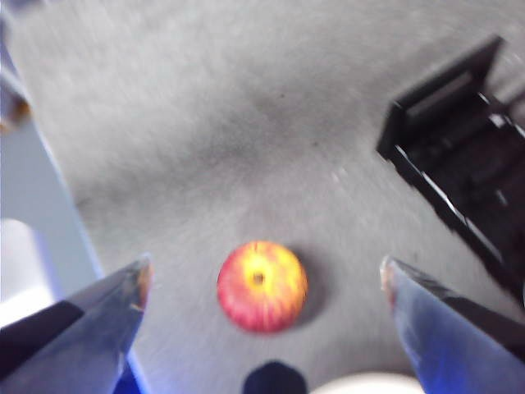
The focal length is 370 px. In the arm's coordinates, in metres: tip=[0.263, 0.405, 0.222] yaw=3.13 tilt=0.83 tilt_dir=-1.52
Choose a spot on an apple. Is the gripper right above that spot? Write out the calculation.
Apple: pixel (262, 286)
Where the gripper would land: (279, 322)
Offset right in the image ≈ -0.012 m
Offset up in the image ≈ 0.024 m
Image right, in the arm's axes = (cos(yaw), sin(yaw)) = (cos(3.13), sin(3.13)) = (-1.000, 0.012)
Image up, in the arm's axes = (-sin(yaw), cos(yaw)) = (-0.012, -1.000)
Move = offset right * image right + offset up * image up = -0.012 * (-1.000, 0.012) + 0.024 * (-0.012, -1.000) = (0.012, -0.024) m
Goal = tip + move = (0.263, 0.405) + (0.012, -0.024) = (0.275, 0.381) m
Length of the move = sqrt(0.012^2 + (-0.024)^2) = 0.027 m
Lined up (within 0.02 m)? 0.027 >= 0.02, so no
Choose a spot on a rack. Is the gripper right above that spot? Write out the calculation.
Rack: pixel (460, 156)
Where the gripper would land: (279, 322)
Offset right in the image ≈ 0.166 m
Offset up in the image ≈ 0.149 m
Image right, in the arm's axes = (cos(yaw), sin(yaw)) = (cos(3.13), sin(3.13)) = (-1.000, 0.012)
Image up, in the arm's axes = (-sin(yaw), cos(yaw)) = (-0.012, -1.000)
Move = offset right * image right + offset up * image up = 0.166 * (-1.000, 0.012) + 0.149 * (-0.012, -1.000) = (-0.168, -0.147) m
Goal = tip + move = (0.263, 0.405) + (-0.168, -0.147) = (0.095, 0.258) m
Length of the move = sqrt((-0.168)^2 + (-0.147)^2) = 0.223 m
Lined up (within 0.02 m)? 0.223 >= 0.02, so no
